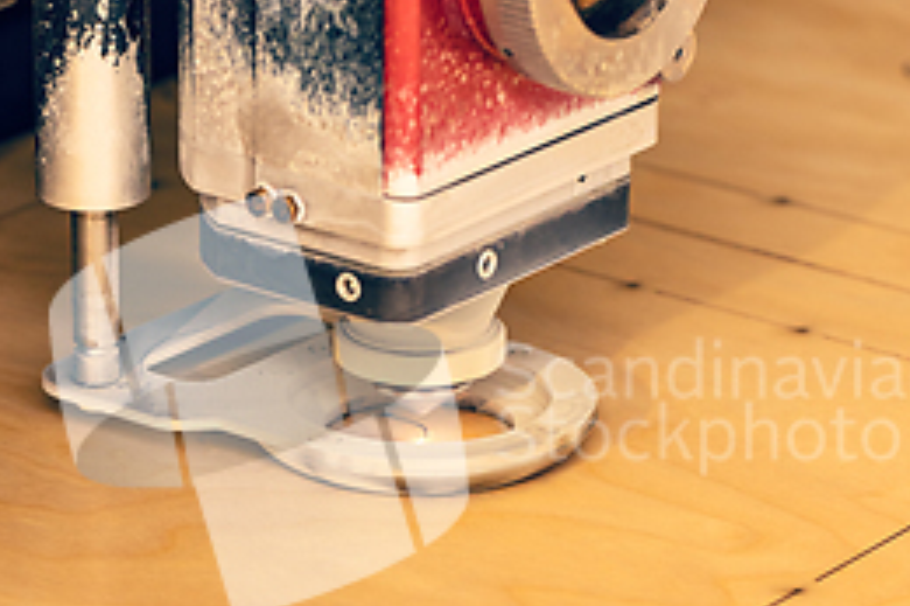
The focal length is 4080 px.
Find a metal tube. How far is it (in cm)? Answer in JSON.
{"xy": [96, 295], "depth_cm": 110.6}
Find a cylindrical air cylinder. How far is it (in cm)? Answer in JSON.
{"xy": [92, 50], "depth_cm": 106.4}
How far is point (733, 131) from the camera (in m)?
1.33
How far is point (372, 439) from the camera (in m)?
1.09
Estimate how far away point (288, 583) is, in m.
1.04
